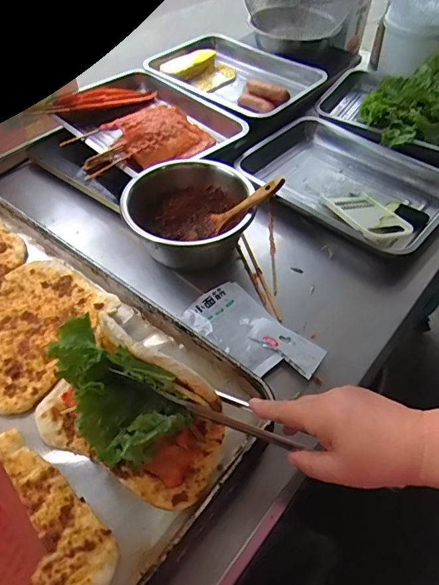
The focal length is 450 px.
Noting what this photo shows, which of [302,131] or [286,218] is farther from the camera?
[302,131]

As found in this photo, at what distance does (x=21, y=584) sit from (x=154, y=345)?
0.284 meters

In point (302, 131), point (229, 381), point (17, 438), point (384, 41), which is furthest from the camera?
point (384, 41)

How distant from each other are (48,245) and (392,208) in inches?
21.80

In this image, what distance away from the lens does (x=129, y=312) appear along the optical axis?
565 mm

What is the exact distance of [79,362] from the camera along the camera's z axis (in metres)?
0.435

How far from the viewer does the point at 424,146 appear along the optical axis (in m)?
0.855

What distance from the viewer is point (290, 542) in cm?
96.5

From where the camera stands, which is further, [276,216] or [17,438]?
[276,216]

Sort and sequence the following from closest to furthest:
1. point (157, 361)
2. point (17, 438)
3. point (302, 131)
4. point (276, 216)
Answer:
point (157, 361) < point (17, 438) < point (276, 216) < point (302, 131)

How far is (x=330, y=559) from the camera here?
95.3 centimetres

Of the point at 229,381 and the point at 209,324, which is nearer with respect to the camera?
the point at 229,381

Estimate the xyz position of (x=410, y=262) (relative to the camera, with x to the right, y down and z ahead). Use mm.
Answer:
(314, -48, 732)

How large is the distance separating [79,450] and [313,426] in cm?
24.6

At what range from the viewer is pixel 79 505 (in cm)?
41.7

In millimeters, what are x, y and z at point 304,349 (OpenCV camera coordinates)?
(111, 74, 583)

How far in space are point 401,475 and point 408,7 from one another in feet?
3.262

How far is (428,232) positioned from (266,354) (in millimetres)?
369

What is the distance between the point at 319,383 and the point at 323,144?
0.538 meters

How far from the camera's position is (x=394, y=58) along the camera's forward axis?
3.386 ft

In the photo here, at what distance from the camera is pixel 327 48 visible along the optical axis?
1101 mm

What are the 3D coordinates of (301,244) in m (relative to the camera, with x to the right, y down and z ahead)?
(0.133, -0.078, 0.722)

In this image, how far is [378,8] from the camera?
1186 millimetres
